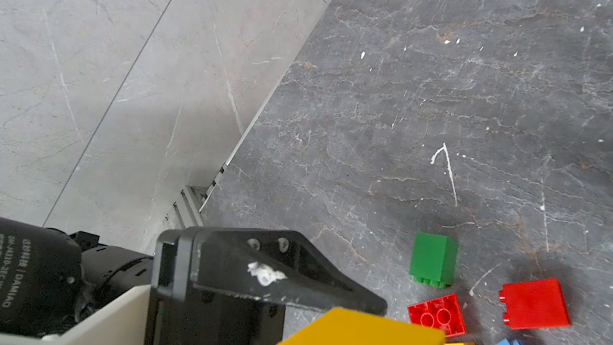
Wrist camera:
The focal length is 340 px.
Tapping the green brick @ (435, 248) on its right edge sends it which way, away from the centre or toward the centre of the image?
Answer:
toward the centre
Because of the green brick @ (435, 248), which side of the frame is the safe lane, left or right?
Answer:
left
